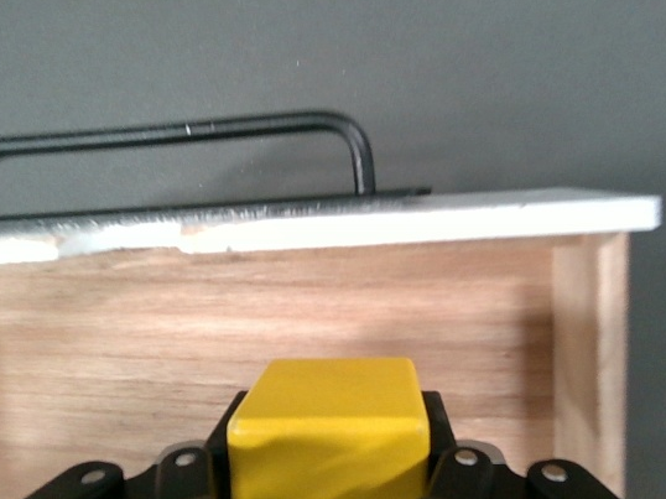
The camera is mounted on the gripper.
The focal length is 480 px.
**Question:** The block seen at x=327, y=437 — depth? I need it in inches.
**Answer:** ~4.5 inches

**Question:** what's the real distance point x=186, y=129 to point x=645, y=50
I need it in inches.
**Answer:** ~10.8 inches

**Question:** Check if point x=300, y=327 is closer to camera than point x=449, y=498. Return a boolean.
**Answer:** false

**Question:** Is point x=428, y=337 out past 20 inches from the camera? Return a boolean.
**Answer:** false

